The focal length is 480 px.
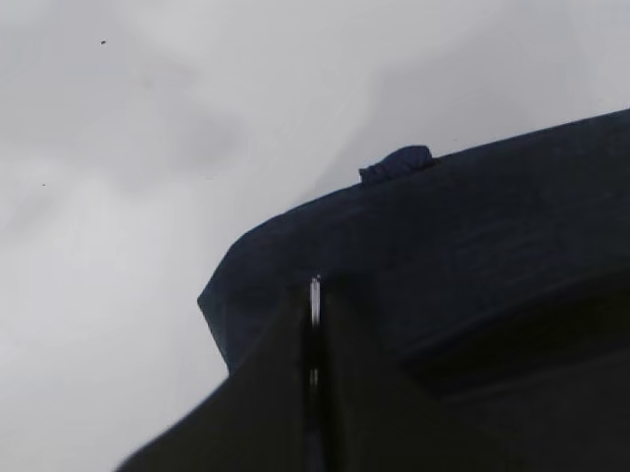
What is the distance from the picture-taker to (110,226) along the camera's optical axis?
1.076 feet

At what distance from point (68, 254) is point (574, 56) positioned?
0.375 metres

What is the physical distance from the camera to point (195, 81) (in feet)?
1.121

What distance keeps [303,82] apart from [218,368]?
0.204 metres

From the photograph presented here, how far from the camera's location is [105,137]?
33.4cm

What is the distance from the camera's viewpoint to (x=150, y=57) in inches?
13.51

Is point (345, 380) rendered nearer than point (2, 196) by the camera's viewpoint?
Yes

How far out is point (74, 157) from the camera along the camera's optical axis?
33.2cm

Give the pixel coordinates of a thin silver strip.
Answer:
(316, 290)

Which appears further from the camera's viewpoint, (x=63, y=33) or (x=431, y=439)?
(x=63, y=33)

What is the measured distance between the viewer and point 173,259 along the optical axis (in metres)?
0.325

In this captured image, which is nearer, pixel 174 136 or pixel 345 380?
pixel 345 380

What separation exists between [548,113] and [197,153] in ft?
0.803

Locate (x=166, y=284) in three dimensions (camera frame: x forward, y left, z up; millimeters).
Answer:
(323, 100, -44)

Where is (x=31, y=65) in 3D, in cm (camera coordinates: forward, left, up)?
(34.1, 20.0, 10.7)

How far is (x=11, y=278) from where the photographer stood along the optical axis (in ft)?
1.069

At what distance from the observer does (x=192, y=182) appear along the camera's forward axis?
0.332 metres

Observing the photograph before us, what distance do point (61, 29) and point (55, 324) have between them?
0.205 meters
